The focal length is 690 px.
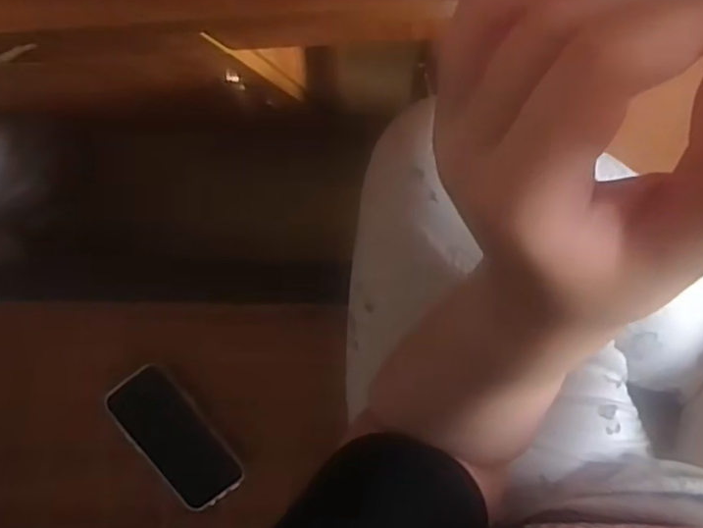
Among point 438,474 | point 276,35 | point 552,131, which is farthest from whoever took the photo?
point 276,35

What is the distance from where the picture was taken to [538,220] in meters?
0.176

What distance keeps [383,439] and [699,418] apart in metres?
0.278

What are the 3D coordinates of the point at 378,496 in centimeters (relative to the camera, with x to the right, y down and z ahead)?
(1.4, 11.8, 34.5)

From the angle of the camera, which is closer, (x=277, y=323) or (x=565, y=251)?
(x=565, y=251)

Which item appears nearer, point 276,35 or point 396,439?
point 396,439

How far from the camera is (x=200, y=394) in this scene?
0.688 m

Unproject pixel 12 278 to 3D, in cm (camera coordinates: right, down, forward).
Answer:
(-41.7, 1.8, 85.5)

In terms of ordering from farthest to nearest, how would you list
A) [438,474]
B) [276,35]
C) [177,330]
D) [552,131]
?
1. [177,330]
2. [276,35]
3. [438,474]
4. [552,131]

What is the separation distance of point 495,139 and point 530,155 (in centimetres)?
1.3

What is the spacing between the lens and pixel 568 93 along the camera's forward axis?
16.1 cm

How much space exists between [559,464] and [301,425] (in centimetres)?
30.5

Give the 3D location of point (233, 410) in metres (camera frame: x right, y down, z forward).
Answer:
(-0.119, 0.149, 0.695)

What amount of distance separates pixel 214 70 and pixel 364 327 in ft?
0.825

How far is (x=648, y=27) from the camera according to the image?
152mm

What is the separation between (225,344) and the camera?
69.9 centimetres

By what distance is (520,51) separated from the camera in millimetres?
173

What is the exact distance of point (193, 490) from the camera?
0.683m

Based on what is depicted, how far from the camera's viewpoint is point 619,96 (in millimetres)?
159

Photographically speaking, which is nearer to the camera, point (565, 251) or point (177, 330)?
point (565, 251)

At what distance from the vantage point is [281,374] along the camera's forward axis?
28.00 inches

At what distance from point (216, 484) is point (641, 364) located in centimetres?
41.9

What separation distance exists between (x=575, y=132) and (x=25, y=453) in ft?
2.314
